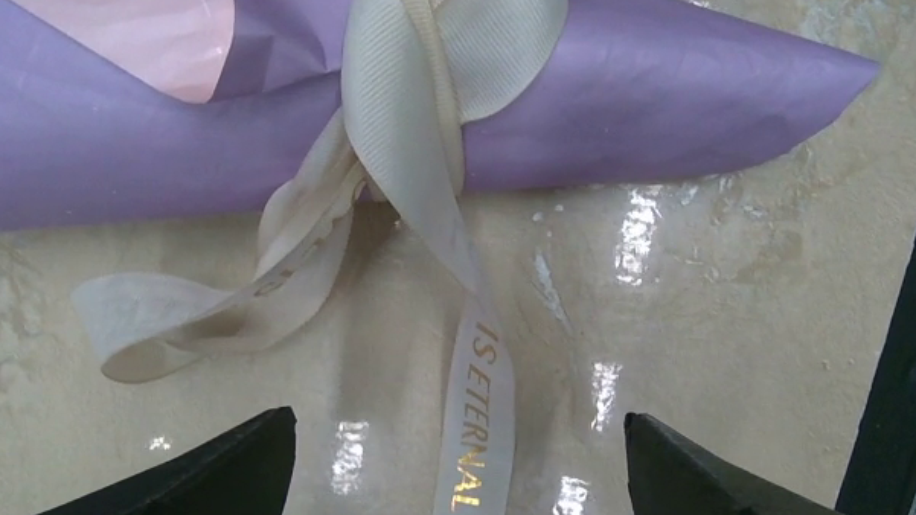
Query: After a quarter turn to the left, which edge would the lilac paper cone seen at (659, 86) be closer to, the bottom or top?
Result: top
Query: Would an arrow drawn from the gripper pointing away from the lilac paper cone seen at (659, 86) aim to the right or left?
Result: left
